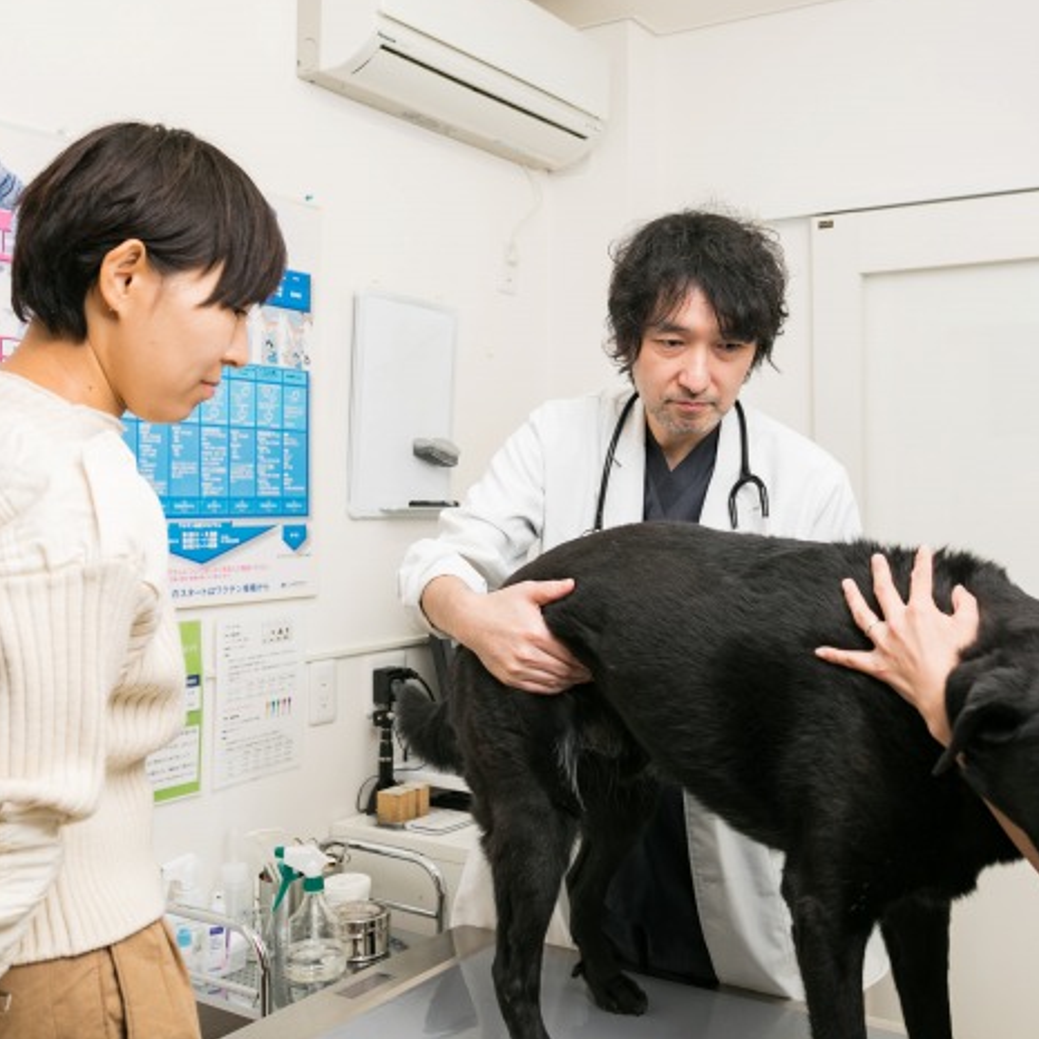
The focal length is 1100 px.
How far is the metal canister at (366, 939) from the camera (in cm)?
224.2
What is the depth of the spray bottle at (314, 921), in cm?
221.6
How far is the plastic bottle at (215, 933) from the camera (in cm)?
212.3
